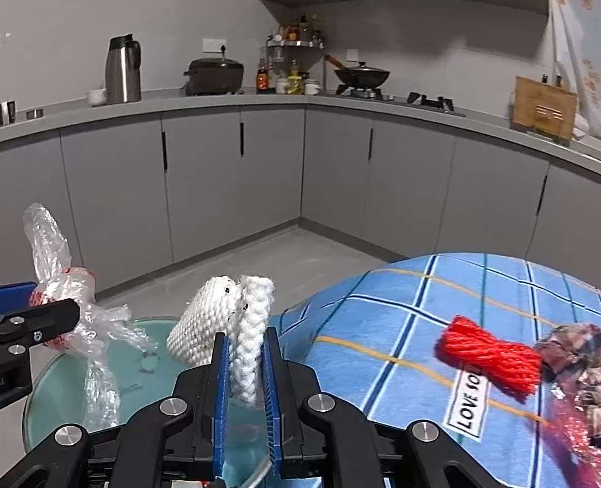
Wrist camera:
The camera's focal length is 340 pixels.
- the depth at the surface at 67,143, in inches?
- 34.7 in.
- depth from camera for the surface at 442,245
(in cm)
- 147.8 cm.
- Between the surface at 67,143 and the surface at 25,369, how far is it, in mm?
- 1092 mm.
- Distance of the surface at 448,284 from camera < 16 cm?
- No.
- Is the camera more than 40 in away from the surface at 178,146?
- Yes.
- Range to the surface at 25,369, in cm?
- 8.6 cm.
